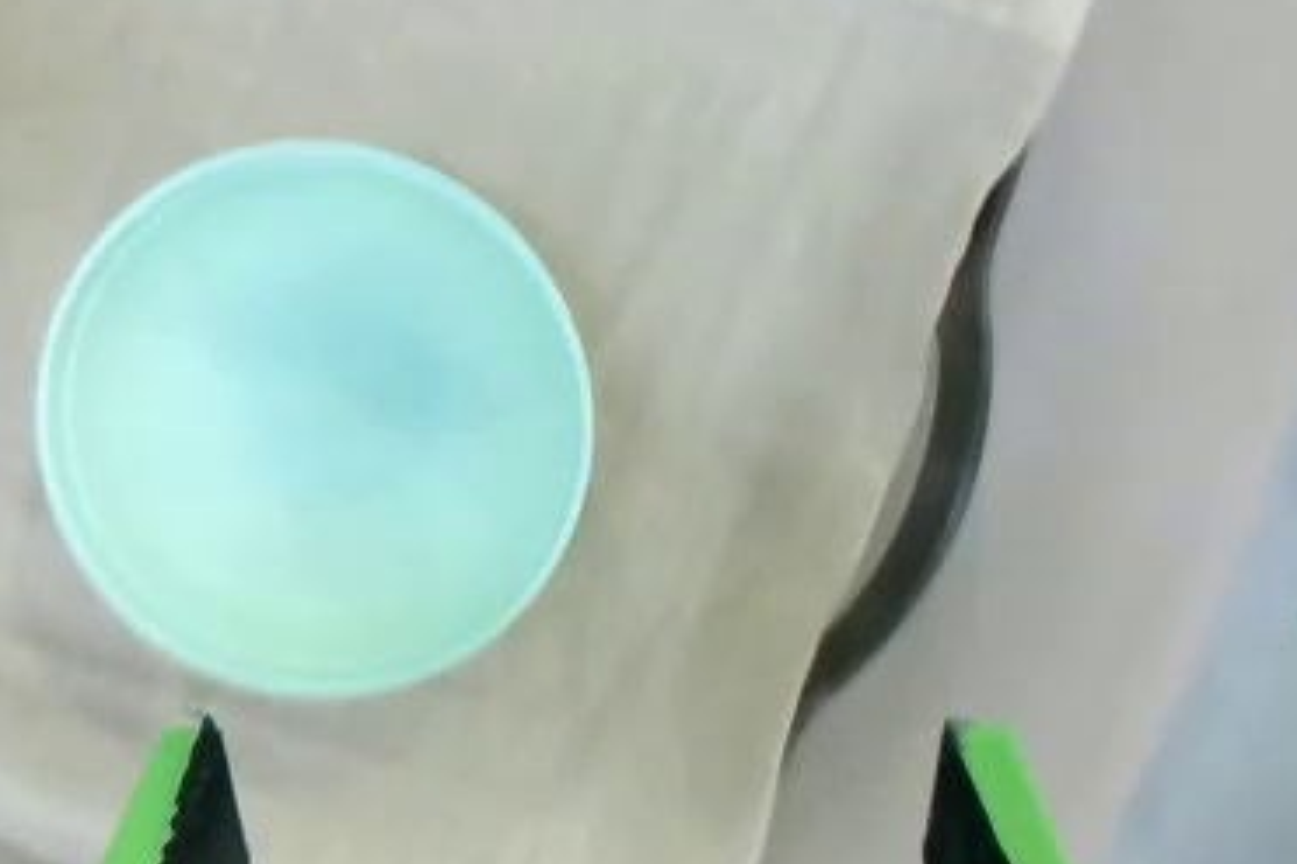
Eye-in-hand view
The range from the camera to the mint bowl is 27.0 centimeters.
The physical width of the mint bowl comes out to 11.4 centimeters.
